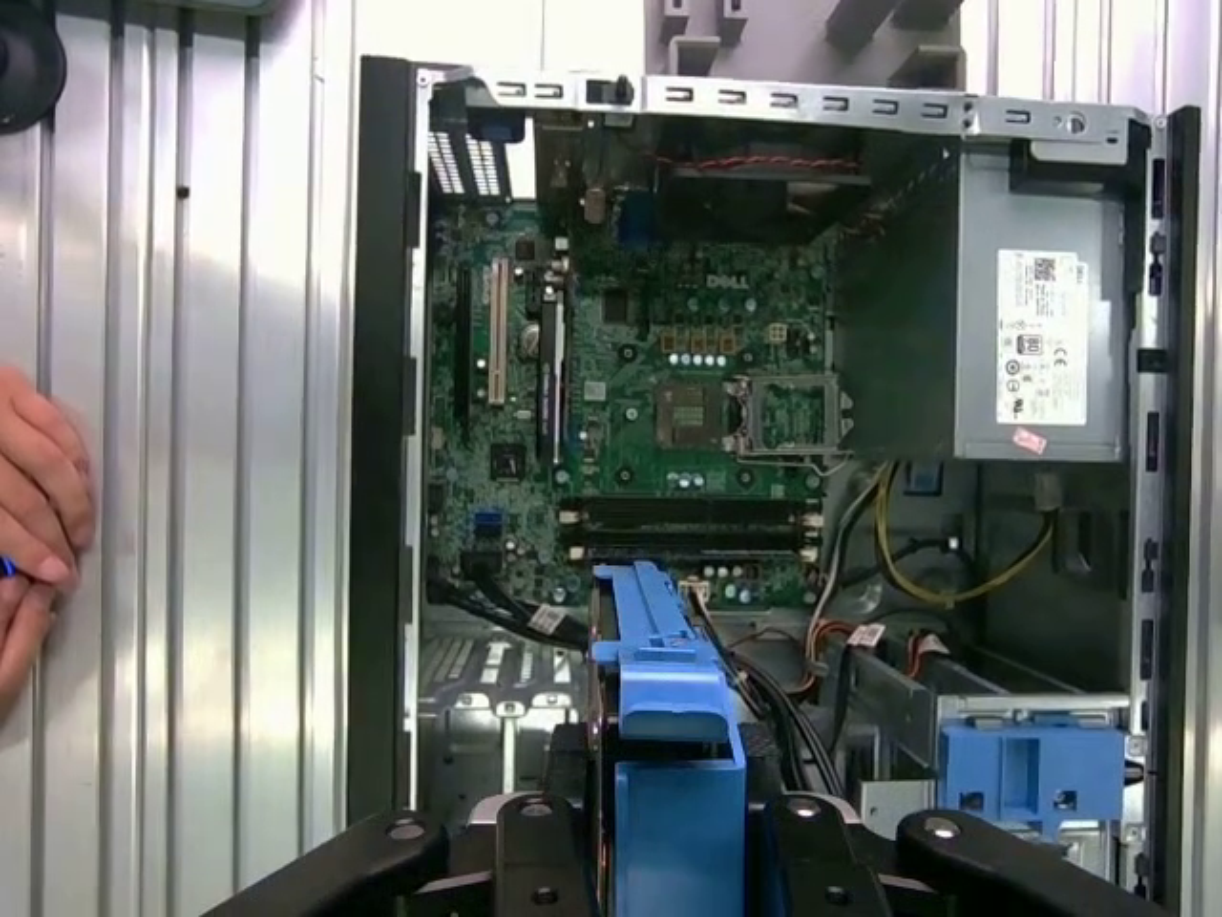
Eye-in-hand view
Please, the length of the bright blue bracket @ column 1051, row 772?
I make the bright blue bracket @ column 1051, row 772 about 8.3 centimetres.
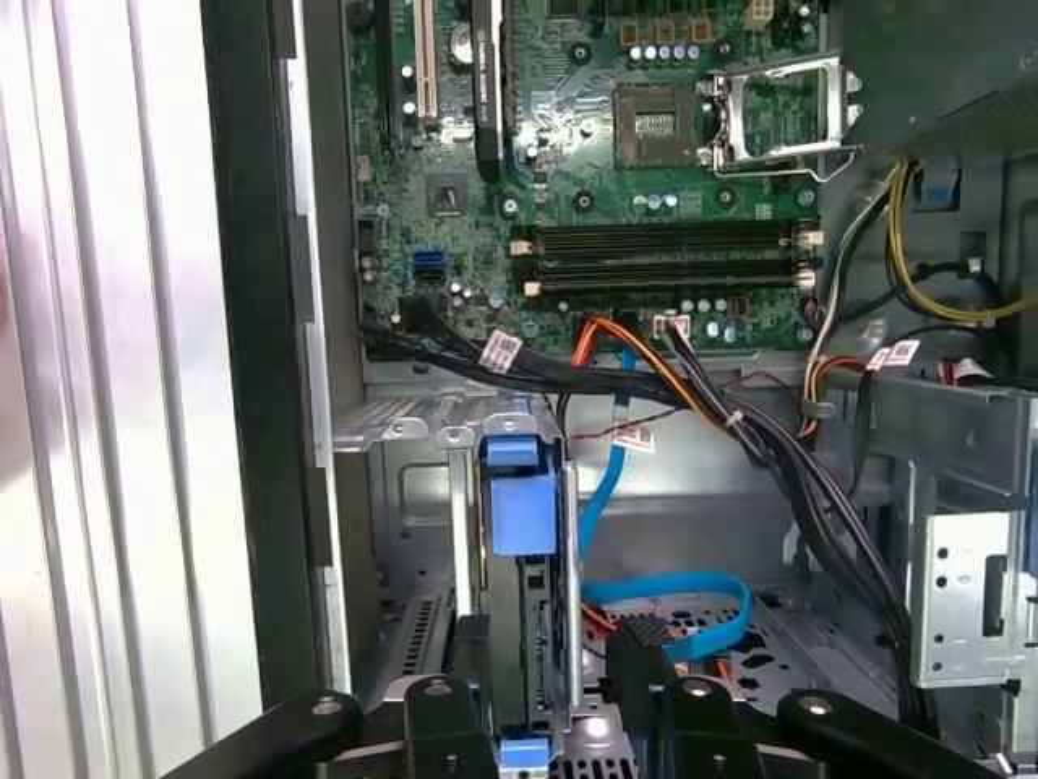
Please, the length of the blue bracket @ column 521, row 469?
I make the blue bracket @ column 521, row 469 about 4.0 centimetres.
